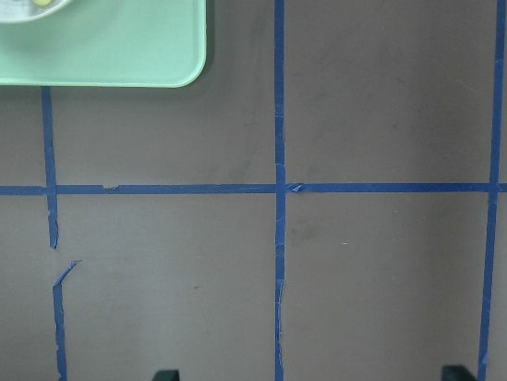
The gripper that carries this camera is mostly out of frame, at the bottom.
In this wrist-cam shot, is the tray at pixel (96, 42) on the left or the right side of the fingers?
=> left
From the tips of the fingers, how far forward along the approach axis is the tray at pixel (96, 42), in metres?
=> 0.301
